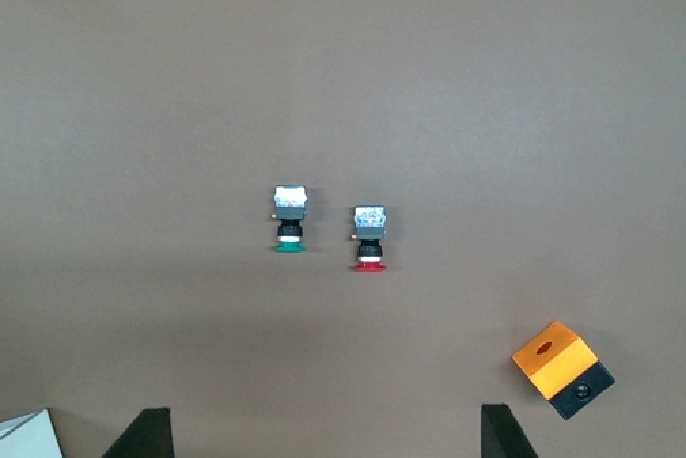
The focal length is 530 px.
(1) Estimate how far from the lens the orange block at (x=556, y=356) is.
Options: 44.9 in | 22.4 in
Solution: 22.4 in
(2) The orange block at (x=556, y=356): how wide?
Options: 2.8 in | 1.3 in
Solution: 2.8 in
